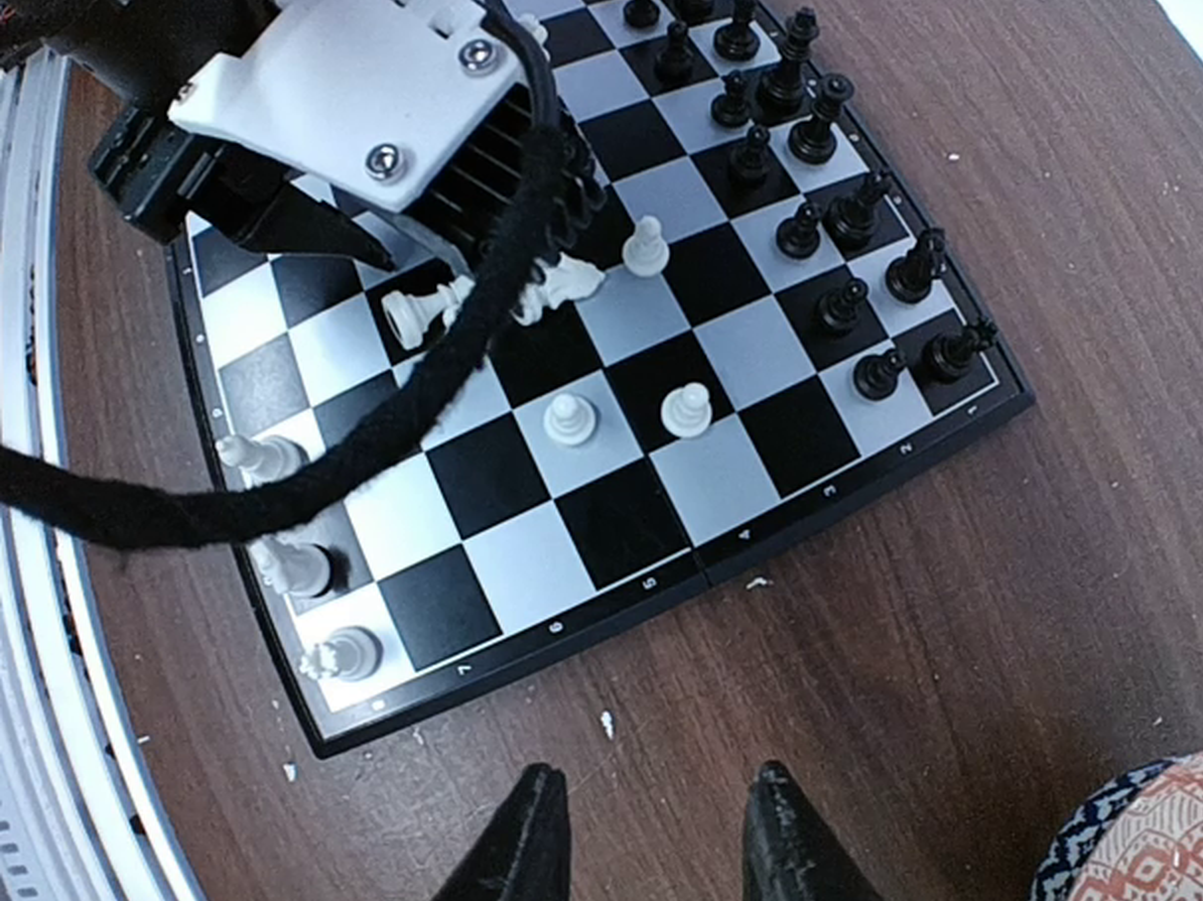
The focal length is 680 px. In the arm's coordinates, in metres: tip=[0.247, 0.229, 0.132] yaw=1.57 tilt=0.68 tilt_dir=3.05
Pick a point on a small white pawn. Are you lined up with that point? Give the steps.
Small white pawn: at (570, 415)
Spot straight below the gripper: (630, 696)
Gap right in the picture ≈ -0.017 m
Gap up in the picture ≈ 0.088 m
Picture right, in the arm's axes = (cos(yaw), sin(yaw)) = (cos(1.57), sin(1.57)) = (0.001, 1.000)
Picture up, in the arm's axes = (-sin(yaw), cos(yaw)) = (-1.000, 0.001)
Move = gap right · picture right + gap up · picture up = -0.017 · (0.001, 1.000) + 0.088 · (-1.000, 0.001) = (-0.088, -0.017) m
Goal = tip + move = (0.247, 0.229) + (-0.088, -0.017) = (0.159, 0.212) m
Distance to move = √((-0.088)² + (-0.017)²) = 0.090 m
Lined up (within 0.02 m)? 0.090 ≥ 0.02, so no
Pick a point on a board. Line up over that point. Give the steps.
Board: at (501, 550)
Spot straight below the gripper: (630, 696)
Gap right in the picture ≈ -0.039 m
Gap up in the picture ≈ 0.047 m
Picture right, in the arm's axes = (cos(yaw), sin(yaw)) = (cos(1.57), sin(1.57)) = (0.001, 1.000)
Picture up, in the arm's axes = (-sin(yaw), cos(yaw)) = (-1.000, 0.001)
Move = gap right · picture right + gap up · picture up = -0.039 · (0.001, 1.000) + 0.047 · (-1.000, 0.001) = (-0.047, -0.039) m
Goal = tip + move = (0.247, 0.229) + (-0.047, -0.039) = (0.200, 0.190) m
Distance to move = √((-0.047)² + (-0.039)²) = 0.061 m
Lined up before moving (within 0.02 m)? 0.061 ≥ 0.02, so no
